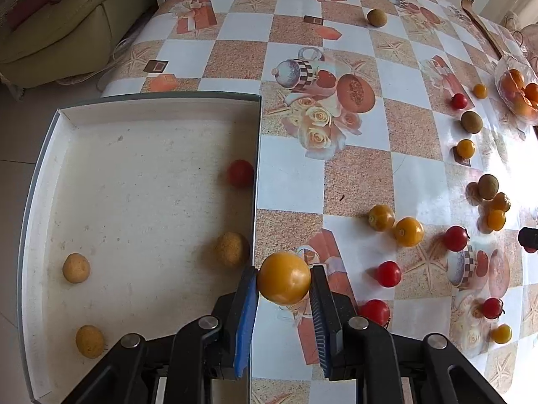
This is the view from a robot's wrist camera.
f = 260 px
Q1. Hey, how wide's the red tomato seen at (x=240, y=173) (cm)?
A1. Probably around 2.1 centimetres.

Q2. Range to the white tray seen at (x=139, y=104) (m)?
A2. 0.192 metres.

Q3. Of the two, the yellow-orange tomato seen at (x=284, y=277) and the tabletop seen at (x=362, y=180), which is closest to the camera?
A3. Pretty sure it's the yellow-orange tomato.

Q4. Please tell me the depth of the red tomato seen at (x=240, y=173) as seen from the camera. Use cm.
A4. Depth: 19.0 centimetres.

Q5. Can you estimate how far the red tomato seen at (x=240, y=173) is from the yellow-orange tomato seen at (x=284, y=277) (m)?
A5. I'd say 0.103 metres.

